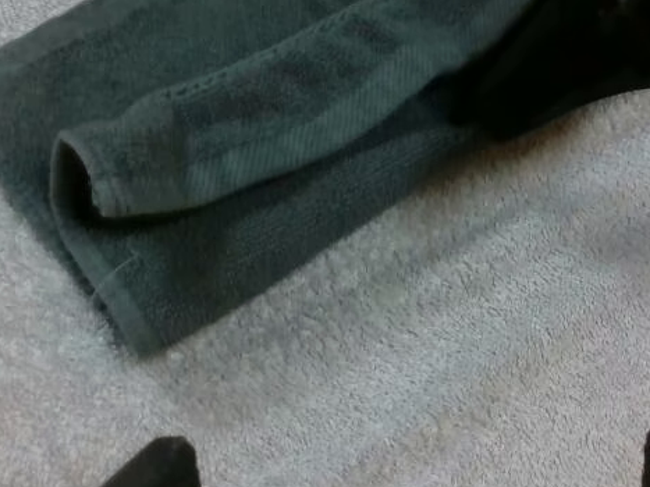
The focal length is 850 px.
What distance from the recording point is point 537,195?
35.1 cm

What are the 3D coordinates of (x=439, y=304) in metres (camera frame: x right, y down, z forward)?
(0.044, 0.023, 0.323)

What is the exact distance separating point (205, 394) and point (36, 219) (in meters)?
0.085

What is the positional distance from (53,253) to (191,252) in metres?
0.046

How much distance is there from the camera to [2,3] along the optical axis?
1.089 feet

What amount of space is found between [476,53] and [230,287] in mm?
132

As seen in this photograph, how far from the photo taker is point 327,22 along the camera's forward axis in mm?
341

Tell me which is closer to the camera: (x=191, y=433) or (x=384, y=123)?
(x=191, y=433)

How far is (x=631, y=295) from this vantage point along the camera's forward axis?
342 millimetres

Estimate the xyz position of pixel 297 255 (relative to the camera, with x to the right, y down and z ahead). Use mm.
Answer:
(-10, 4, 317)

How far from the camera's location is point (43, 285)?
0.973 feet

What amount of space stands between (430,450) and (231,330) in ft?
0.274

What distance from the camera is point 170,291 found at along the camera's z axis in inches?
11.81

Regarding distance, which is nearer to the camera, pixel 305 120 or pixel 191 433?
pixel 191 433

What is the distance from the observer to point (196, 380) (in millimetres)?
294

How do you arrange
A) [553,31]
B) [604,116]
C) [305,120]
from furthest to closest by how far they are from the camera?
1. [604,116]
2. [305,120]
3. [553,31]

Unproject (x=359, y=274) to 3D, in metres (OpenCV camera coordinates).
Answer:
(0.013, 0.012, 0.321)

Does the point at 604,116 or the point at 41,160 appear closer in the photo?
the point at 41,160

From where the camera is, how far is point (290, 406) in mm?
297

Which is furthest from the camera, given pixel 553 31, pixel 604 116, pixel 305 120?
pixel 604 116

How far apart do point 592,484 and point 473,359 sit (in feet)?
0.210

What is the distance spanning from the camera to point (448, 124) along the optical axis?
1.137 feet

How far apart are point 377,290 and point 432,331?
26 mm
